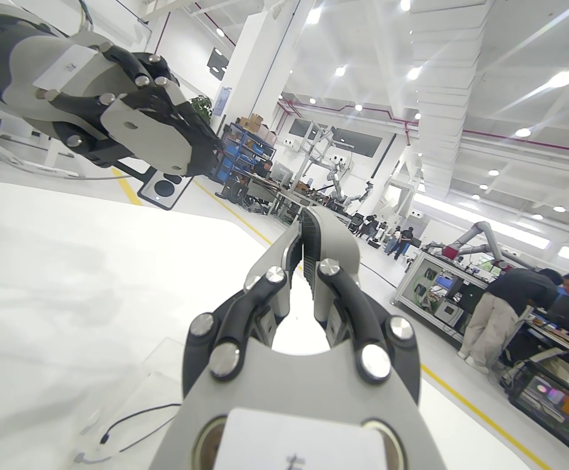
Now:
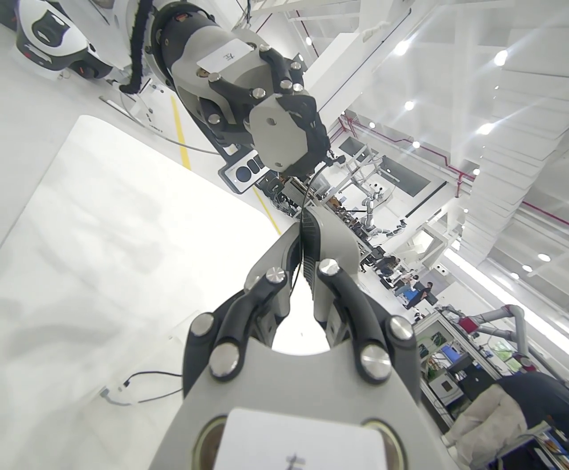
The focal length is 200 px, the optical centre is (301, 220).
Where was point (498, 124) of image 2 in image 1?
[423, 67]
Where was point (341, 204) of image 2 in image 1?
[310, 187]
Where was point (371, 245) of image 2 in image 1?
[349, 215]
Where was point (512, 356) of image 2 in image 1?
[492, 264]
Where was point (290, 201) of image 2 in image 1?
[259, 200]
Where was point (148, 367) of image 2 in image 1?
[129, 412]
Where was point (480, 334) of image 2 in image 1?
[463, 256]
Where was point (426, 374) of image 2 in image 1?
[430, 307]
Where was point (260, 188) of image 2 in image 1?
[224, 197]
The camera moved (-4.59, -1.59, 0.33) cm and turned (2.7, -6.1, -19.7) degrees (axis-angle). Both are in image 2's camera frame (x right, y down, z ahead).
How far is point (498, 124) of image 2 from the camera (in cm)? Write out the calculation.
In image 1: (423, 67)
Lens distortion: small
Without the rotation = (423, 67) rotated by (-2.7, 6.1, 19.7) degrees = (497, 125)
Disparity in x = 497 - 498 = -1 px, too small to triangulate
Estimated depth: about 357.4 cm
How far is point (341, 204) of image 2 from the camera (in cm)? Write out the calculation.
In image 1: (310, 187)
Lens distortion: small
Without the rotation = (310, 187) rotated by (-2.7, 6.1, 19.7) degrees = (340, 205)
Disparity in x = 340 - 341 = -1 px, too small to triangulate
Estimated depth: about 445.7 cm
